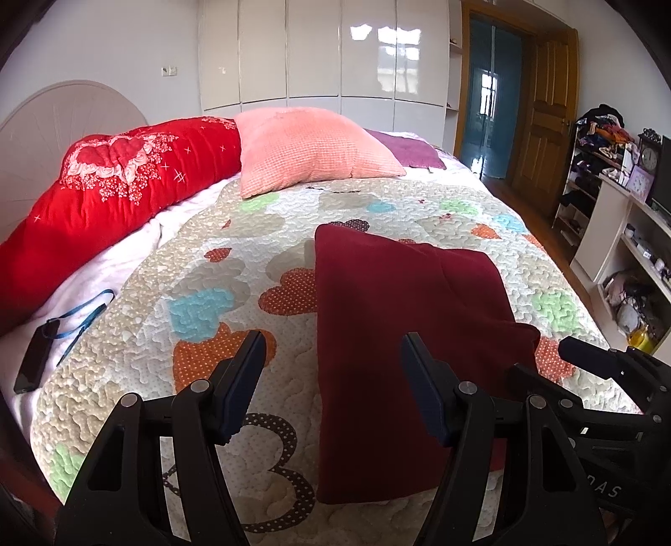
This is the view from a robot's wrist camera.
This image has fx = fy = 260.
Input: The point at (510, 200) or the point at (261, 275), farther from camera?
Output: point at (510, 200)
Input: How far away from the viewer does the point at (358, 105) sit, in centimeters?
Output: 169.4
Input: From where the camera stands, is the point at (544, 325) or the point at (364, 398) closer?
Output: point at (364, 398)
